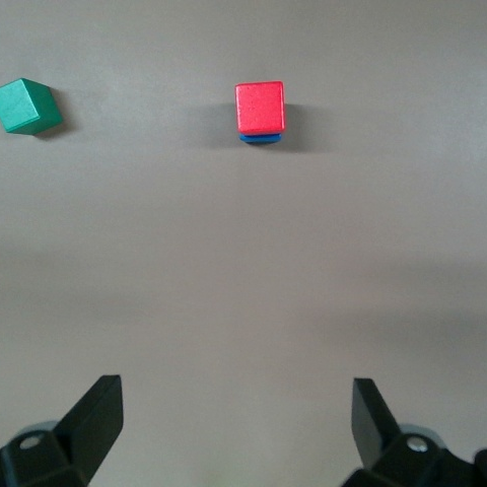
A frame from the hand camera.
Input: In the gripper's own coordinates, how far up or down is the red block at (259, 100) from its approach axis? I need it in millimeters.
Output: up by 180 mm
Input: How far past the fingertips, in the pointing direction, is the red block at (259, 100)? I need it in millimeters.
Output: roughly 265 mm
